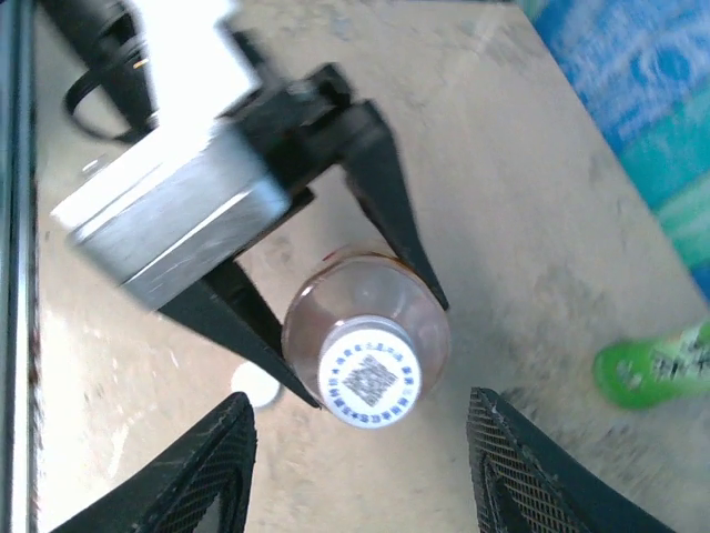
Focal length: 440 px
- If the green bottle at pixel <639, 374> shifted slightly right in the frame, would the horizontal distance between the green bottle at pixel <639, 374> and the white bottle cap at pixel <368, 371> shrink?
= no
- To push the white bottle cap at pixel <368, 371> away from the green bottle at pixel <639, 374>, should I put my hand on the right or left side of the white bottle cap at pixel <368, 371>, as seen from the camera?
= right
